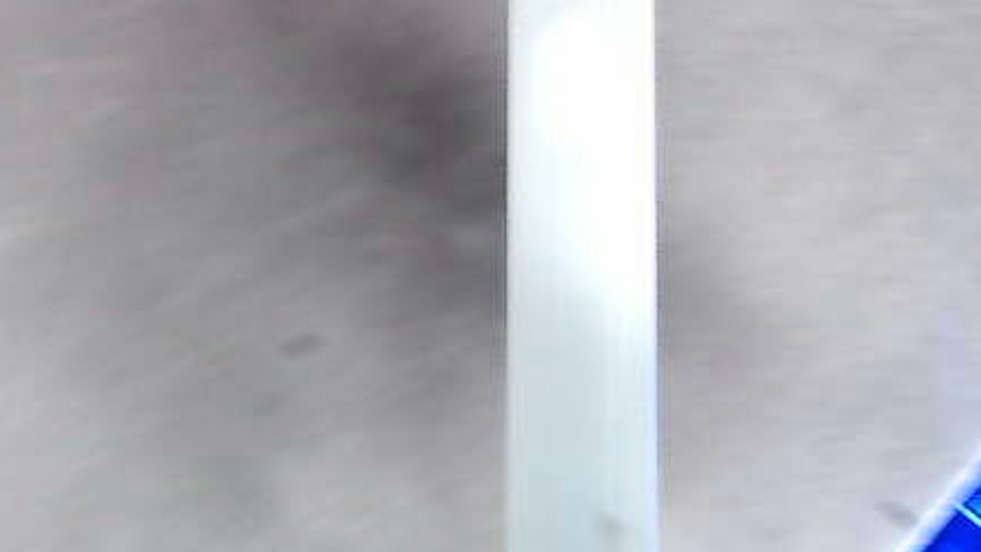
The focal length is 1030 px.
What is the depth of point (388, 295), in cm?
26.8
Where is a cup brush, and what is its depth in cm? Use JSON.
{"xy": [582, 329], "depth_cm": 11.7}
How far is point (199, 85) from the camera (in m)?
0.276
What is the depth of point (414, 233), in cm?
26.7
